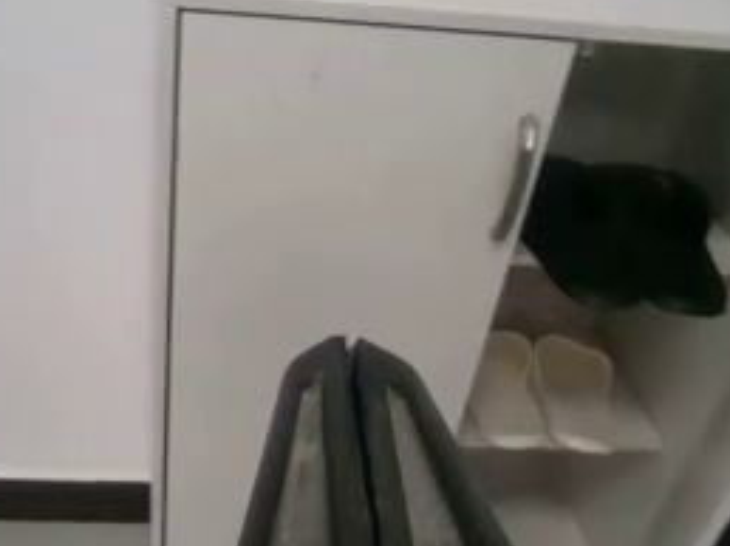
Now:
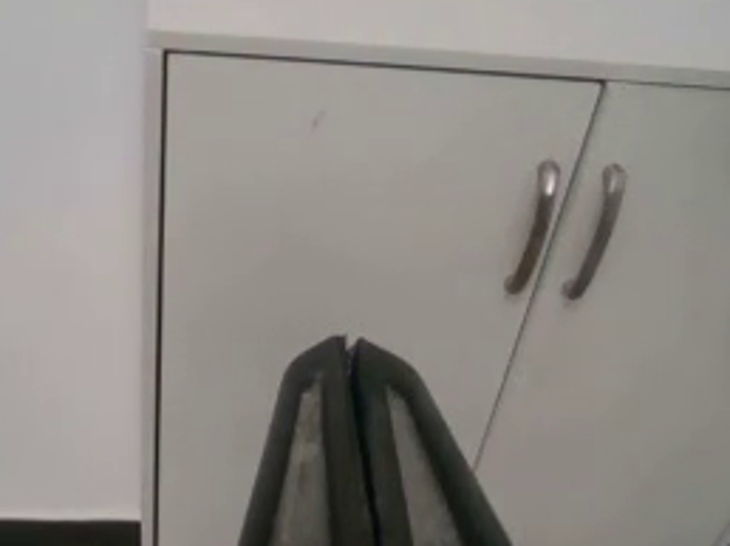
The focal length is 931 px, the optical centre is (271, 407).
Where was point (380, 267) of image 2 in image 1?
[376, 216]
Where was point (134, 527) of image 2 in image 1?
[144, 488]
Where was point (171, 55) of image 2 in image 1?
[184, 13]
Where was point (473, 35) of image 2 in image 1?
out of view
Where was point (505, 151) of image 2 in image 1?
[490, 106]
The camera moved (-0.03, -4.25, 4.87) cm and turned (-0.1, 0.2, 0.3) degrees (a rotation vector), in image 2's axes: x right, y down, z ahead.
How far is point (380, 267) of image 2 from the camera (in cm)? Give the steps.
In image 1: (376, 216)
Lens distortion: small
Corrected for the turn = (376, 216) rotated by (0.1, -0.2, -0.3) degrees = (372, 214)
Shift in y = 214 - 267 = -53 px
Pixels from centre = 214 - 407 = -193 px
Depth = (focal length × move down - pixels from centre × move ahead) / shift = (931 × (-4.25) - (-193) × 4.87) / (-53) = (-3956.75 - (-939.91)) / (-53) = -3016.84 / (-53) = 56.9 cm
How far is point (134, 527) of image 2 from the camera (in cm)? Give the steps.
In image 1: (144, 488)
Lens distortion: small
Corrected for the turn = (144, 488) rotated by (0.1, -0.2, -0.3) degrees = (141, 487)
Shift in y = 487 - 527 = -40 px
Pixels from centre = 487 - 407 = 80 px
Depth = (focal length × move down - pixels from centre × move ahead) / shift = (931 × (-4.25) - 80 × 4.87) / (-40) = (-3956.75 - 389.6) / (-40) = -4346.35 / (-40) = 108.7 cm
